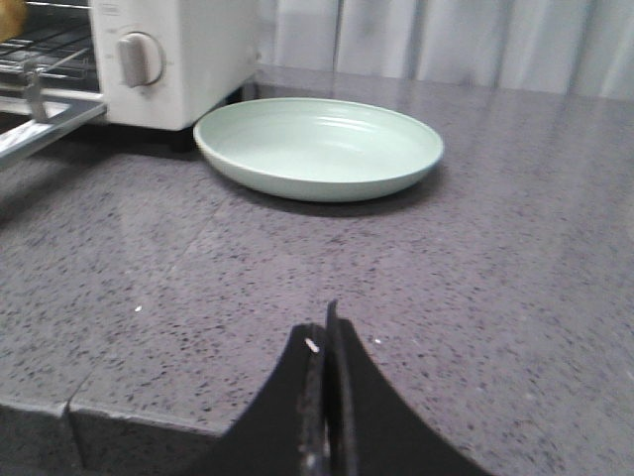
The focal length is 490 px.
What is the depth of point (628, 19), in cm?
63.3
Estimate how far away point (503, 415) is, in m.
0.193
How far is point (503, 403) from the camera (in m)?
0.198
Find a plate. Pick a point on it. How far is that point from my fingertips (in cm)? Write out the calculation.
Where the fingertips would meet: at (326, 360), depth: about 11.7 cm
Plate: at (307, 149), depth: about 42.5 cm
Ahead = object depth - fingertip depth = 42.5 - 11.7 = 30.8 cm
Right of the fingertips: about -0.9 cm
Down from the fingertips: about -9.9 cm
Straight-line distance = sqrt(ahead^2 + right^2 + down^2) = sqrt(30.8^2 + (-0.9)^2 + (-9.9)^2) = 32.4 cm
